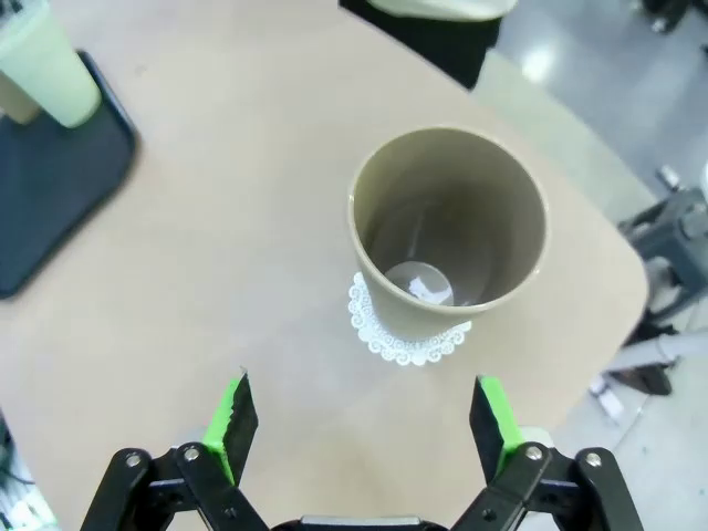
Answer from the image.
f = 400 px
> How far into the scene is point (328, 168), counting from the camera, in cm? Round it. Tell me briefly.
In this image, the depth of point (328, 168) is roughly 35 cm.
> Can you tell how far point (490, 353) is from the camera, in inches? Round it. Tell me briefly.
From the lens, point (490, 353) is about 12 in away.
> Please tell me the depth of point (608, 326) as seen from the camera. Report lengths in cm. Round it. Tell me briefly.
In camera coordinates, point (608, 326) has a depth of 30 cm.
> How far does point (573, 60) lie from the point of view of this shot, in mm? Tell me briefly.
Looking through the camera, point (573, 60) is about 1546 mm away.
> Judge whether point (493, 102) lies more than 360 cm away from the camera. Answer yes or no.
No.
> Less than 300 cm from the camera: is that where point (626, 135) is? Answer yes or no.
Yes.
